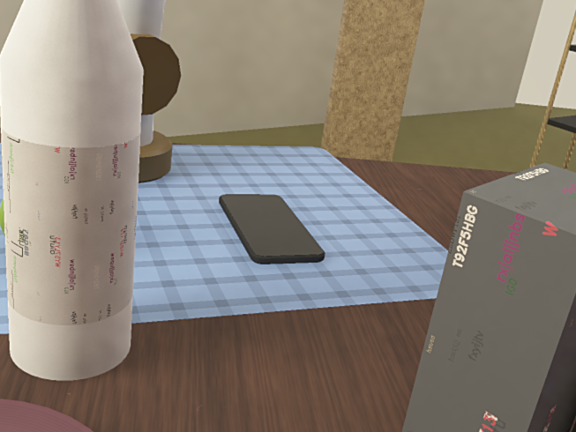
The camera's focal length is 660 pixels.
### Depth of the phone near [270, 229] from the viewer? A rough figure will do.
63 cm.

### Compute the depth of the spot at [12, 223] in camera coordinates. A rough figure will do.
37 cm.

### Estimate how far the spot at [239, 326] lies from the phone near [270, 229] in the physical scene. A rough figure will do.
16 cm.

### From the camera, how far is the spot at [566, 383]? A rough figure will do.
33 cm.

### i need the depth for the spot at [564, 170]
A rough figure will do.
36 cm.

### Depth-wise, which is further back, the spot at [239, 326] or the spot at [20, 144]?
The spot at [239, 326].

